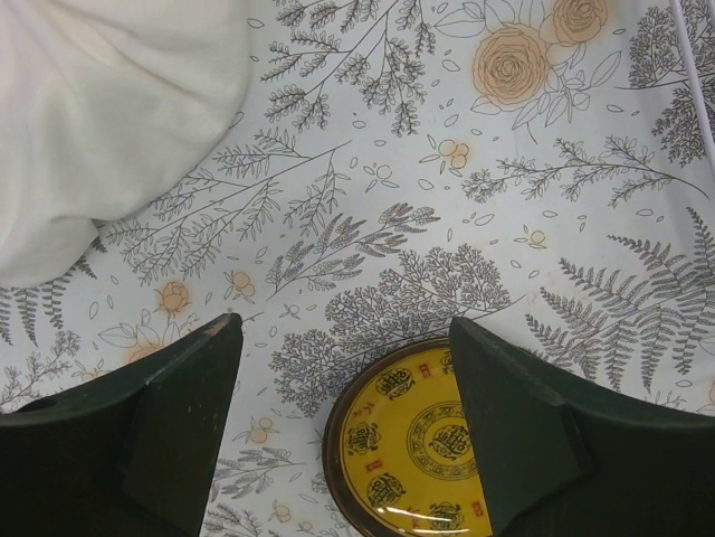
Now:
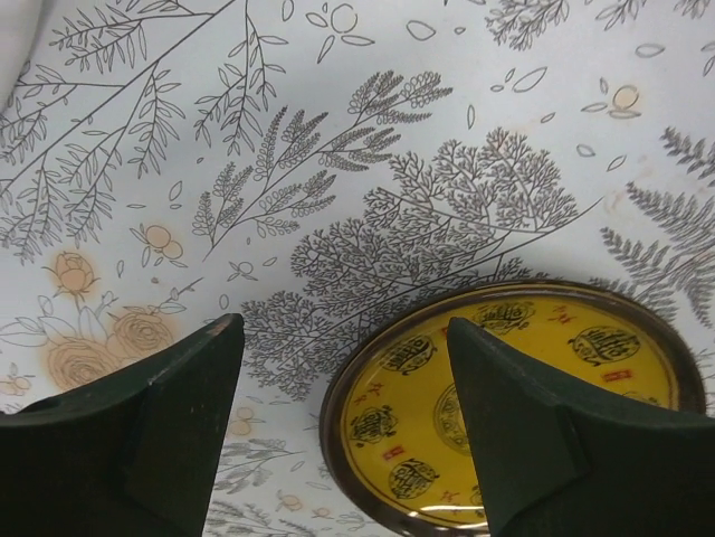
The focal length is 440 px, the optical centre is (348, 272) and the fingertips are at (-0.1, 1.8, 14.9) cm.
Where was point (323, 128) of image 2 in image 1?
[362, 228]
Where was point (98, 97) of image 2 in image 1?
[230, 191]
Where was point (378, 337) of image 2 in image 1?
[375, 367]
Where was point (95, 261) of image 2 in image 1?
[192, 290]
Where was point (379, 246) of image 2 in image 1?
[384, 307]
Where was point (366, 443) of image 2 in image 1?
[356, 453]
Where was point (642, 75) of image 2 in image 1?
[546, 226]
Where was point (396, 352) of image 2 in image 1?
[387, 379]
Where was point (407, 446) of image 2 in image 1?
[384, 461]
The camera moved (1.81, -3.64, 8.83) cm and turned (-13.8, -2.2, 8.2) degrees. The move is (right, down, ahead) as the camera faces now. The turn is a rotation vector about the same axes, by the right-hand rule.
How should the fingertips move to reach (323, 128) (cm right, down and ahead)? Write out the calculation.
Same point in image 1: (362, 228)
Lens distortion: small
Corrected for the turn = (362, 228) rotated by (13.8, 2.2, -8.2) degrees = (366, 113)
Parallax in x = 366 - 323 = 43 px
Pixels from centre = 366 - 348 = 18 px
Depth = (focal length * move right - pixels from centre * move ahead) / parallax = (440 * 1.81 - 18 * 8.83) / 43 = (796.4 - 158.94) / 43 = 637.46 / 43 = 14.8 cm
Right of the camera = (x - centre x) * depth / focal length = (323 - 348) * 14.8 / 440 = -0.8 cm
Down from the camera = (y - centre y) * depth / focal length = (128 - 272) * 14.8 / 440 = -4.8 cm
From the fingertips = (right, down, depth) - fingertips = (-0.8, -4.8, 14.8) - (-0.1, 1.8, 14.9) = (-0.7, -6.6, -0.1) cm
Would closing now pinch that exact spot? no
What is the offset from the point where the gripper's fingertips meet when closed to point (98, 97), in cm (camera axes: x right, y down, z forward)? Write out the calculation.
Same point in image 1: (230, 191)
Lens distortion: small
Corrected for the turn = (230, 191) rotated by (13.8, 2.2, -8.2) degrees = (221, 94)
Parallax in x = 221 - 98 = 123 px
Pixels from centre = 221 - 348 = -127 px
Depth = (focal length * move right - pixels from centre * move ahead) / parallax = (440 * 1.81 - (-127) * 8.83) / 123 = (796.4 - (-1121.41)) / 123 = 1917.81 / 123 = 15.6 cm
Right of the camera ~ -9.0 cm
Down from the camera ~ -6.3 cm
From the fingertips = (right, down, depth) - fingertips = (-9.0, -6.3, 15.6) - (-0.1, 1.8, 14.9) = (-8.9, -8.1, 0.7) cm
Would closing now pinch that exact spot? no
